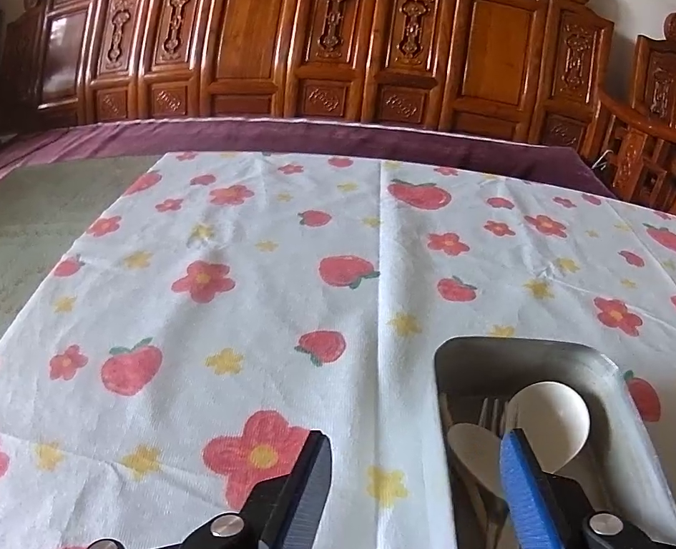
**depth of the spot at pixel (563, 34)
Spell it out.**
Forty-one inches.

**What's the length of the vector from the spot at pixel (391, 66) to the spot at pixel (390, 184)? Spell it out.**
Thirty inches.

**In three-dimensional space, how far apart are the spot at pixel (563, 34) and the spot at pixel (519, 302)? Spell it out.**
Forty-three inches.

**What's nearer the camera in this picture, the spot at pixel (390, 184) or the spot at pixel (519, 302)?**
The spot at pixel (519, 302).

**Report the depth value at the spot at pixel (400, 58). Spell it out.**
Forty-four inches.

